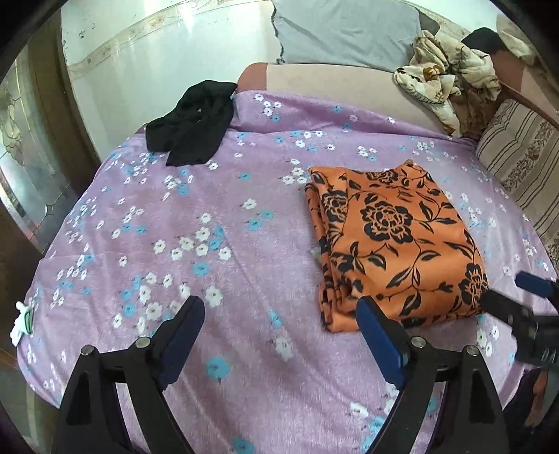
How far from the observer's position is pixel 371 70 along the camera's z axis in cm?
48.1

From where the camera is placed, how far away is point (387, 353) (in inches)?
2.71

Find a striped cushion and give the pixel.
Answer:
[524,153]

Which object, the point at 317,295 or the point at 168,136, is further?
the point at 168,136

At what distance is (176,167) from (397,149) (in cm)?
55.2

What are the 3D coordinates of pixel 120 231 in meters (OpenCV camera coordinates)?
(-0.296, -0.015, 0.320)

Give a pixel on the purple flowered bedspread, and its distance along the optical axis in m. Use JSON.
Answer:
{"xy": [196, 227], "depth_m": 0.312}

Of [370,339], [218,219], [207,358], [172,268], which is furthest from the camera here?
[218,219]

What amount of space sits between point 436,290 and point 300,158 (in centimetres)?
35.9

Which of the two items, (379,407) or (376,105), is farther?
(376,105)

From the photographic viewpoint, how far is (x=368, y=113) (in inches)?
18.91

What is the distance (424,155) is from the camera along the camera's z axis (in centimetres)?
44.3

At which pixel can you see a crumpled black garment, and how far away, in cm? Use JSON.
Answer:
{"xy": [196, 122], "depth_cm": 47.0}

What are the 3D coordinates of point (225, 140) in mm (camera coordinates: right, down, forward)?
(-136, -252, 492)

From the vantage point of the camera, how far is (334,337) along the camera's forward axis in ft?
0.627

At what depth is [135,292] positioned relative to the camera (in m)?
0.235

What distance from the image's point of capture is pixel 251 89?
0.498m

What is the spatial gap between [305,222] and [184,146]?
1.210 feet

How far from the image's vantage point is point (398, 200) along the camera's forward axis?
0.258 m

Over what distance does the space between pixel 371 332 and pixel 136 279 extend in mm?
291

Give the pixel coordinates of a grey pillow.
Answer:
[342,31]
